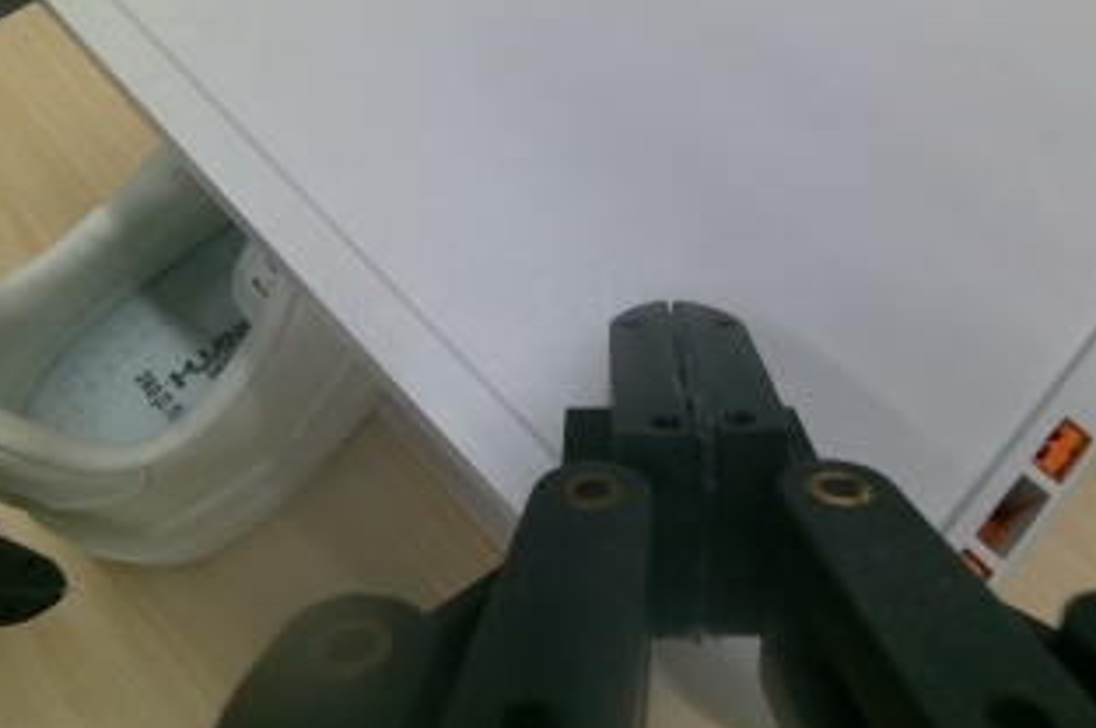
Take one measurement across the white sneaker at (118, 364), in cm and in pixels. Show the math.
Physical size ~ 10.6 cm
Opposite edges: (23, 267), (265, 514)
Apparent size = sqrt((265 - 23)**2 + (514 - 267)**2) = 346 px
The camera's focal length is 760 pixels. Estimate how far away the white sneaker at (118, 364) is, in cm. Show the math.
Distance from the camera = focal length * physical size / apparent size = 760 * 10.6 / 346 = 23.3 cm
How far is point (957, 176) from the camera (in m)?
0.139
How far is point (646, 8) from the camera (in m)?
0.148
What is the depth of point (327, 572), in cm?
26.1
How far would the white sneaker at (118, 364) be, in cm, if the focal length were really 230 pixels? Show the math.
Distance from the camera = focal length * physical size / apparent size = 230 * 10.6 / 346 = 7.0 cm
